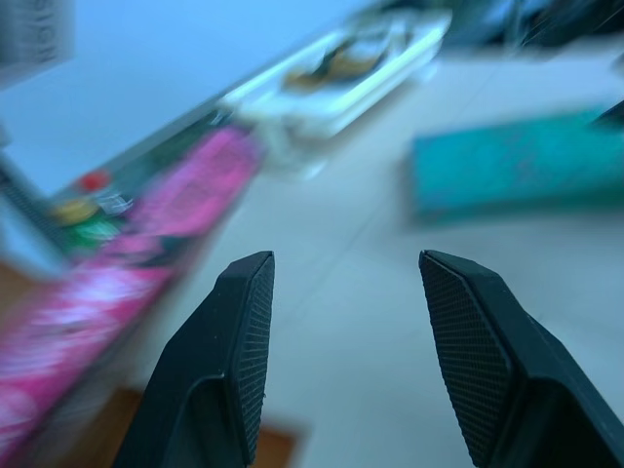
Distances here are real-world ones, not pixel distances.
**dist the point at (486, 416) to the point at (428, 270)?**
about 4.0 centimetres

**dist the point at (499, 172) to the point at (222, 426)?**
about 41.5 centimetres

**dist the point at (307, 148) to the point at (357, 67)?**
about 16.1 centimetres

**What's the z-distance of the point at (486, 314) from the camera?**
about 6.9 centimetres

**What's the range from the camera to the point at (499, 172)?**
about 40.5 centimetres

**Which is nearer to us in this shot, the point at (307, 148) or the point at (486, 416)?**
the point at (486, 416)

**With the point at (222, 426) as zero, what's the depth of the point at (357, 67)?**
about 56.5 centimetres

